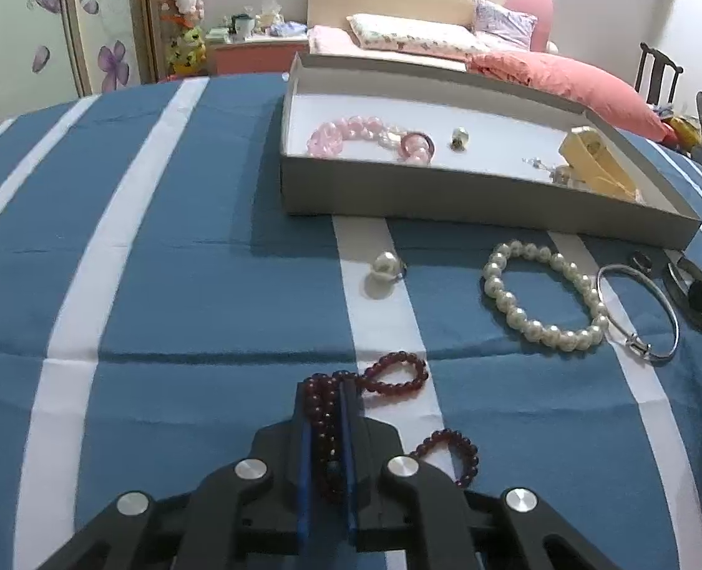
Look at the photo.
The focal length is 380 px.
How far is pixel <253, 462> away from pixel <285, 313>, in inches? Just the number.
3.3
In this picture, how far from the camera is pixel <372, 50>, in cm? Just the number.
148.7
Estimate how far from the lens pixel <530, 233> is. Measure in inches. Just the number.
8.2
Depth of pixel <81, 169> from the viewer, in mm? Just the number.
217
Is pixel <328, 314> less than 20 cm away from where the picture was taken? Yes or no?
Yes
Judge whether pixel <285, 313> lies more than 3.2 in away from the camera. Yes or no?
Yes
